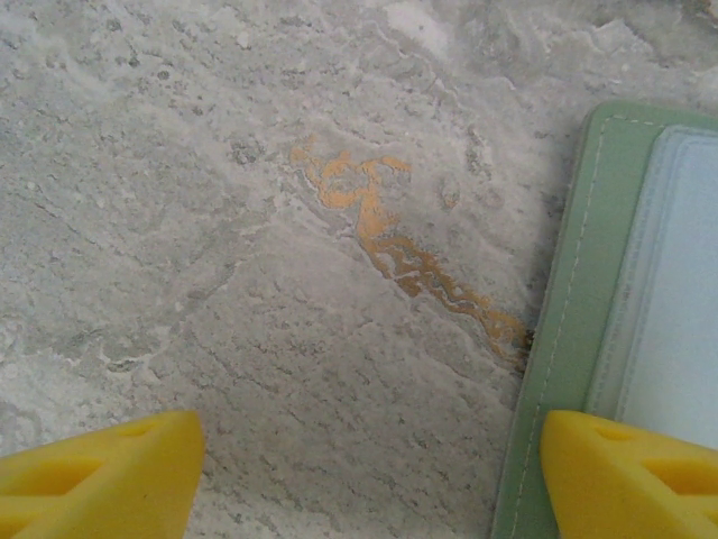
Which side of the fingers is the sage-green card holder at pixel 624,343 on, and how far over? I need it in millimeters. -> 52 mm right
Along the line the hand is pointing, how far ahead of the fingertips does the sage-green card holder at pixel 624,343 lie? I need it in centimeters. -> 0.6 cm
